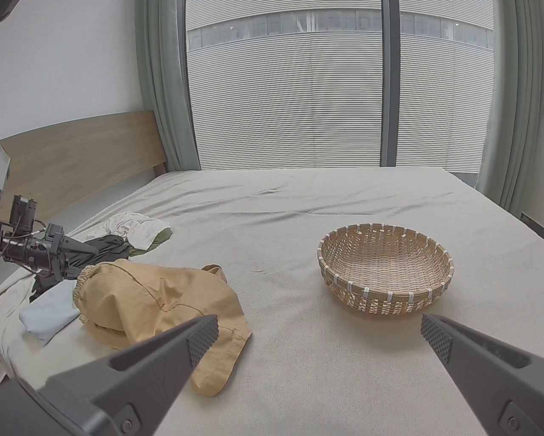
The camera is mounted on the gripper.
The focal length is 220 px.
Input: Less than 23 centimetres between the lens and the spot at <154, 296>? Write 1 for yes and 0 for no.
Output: 0
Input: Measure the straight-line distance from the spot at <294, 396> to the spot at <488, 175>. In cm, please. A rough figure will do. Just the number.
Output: 161
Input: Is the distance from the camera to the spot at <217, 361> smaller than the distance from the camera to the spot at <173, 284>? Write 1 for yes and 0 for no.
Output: 1
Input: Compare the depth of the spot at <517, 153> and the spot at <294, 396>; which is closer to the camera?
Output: spot at <294, 396>
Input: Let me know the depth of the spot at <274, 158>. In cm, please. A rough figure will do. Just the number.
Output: 152
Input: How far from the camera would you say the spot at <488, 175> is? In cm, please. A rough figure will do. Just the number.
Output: 97
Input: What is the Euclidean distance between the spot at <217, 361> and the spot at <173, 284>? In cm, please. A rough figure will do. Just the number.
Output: 20
